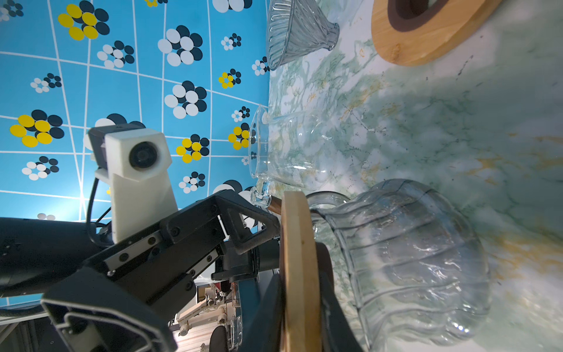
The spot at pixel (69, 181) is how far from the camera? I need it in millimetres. About 550 millimetres.
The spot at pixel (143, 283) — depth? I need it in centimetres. About 15.6 centimetres.
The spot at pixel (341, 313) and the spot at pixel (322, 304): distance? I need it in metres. About 0.007 metres.
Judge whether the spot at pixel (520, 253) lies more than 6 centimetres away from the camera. Yes.
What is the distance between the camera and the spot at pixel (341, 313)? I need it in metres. About 0.066 metres.
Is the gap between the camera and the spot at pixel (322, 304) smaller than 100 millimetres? Yes.
